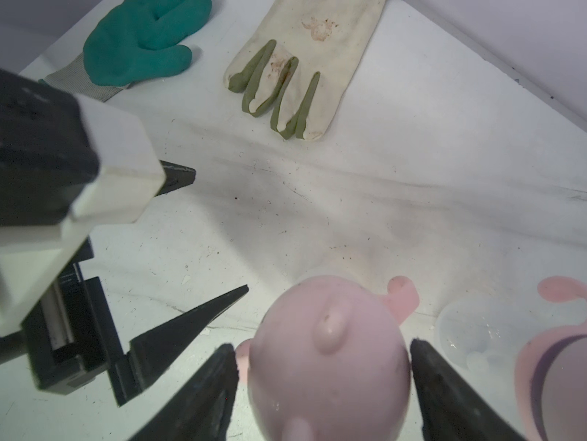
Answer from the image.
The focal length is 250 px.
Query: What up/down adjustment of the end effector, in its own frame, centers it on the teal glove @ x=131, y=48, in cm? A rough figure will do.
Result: 12 up
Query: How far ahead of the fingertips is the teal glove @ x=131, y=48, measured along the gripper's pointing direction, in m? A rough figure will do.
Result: 0.29
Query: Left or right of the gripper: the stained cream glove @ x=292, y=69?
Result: left
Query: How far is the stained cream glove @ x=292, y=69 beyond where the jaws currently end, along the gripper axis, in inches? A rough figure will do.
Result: 11
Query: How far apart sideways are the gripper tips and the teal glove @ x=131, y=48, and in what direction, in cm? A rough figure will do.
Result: 23 to the left
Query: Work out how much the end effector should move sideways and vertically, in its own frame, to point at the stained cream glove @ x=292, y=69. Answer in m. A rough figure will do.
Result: 0.04 to the left / 0.10 up
